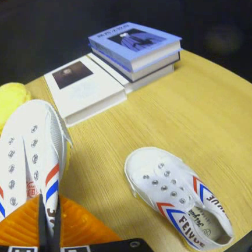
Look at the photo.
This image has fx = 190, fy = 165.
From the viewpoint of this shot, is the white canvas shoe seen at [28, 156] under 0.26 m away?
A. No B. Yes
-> B.
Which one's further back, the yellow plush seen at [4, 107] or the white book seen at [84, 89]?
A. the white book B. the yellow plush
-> A.
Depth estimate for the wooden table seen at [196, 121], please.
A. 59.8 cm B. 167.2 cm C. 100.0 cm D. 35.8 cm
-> D.
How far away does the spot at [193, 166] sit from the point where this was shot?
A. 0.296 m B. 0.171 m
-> A.
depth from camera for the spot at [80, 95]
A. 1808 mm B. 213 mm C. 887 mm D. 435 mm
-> D.
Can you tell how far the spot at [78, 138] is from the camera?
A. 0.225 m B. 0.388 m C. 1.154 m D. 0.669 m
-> B.
